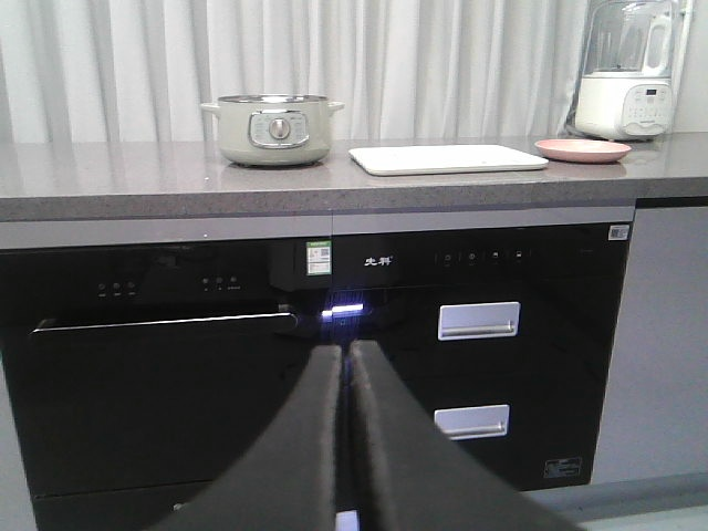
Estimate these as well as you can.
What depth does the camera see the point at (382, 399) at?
About 0.091 metres
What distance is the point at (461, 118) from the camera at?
About 1.604 metres
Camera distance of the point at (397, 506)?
About 0.063 metres
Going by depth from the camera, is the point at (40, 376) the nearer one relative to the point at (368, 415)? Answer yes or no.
No
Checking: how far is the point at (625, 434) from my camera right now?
About 1.220 metres
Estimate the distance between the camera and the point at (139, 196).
About 0.915 metres
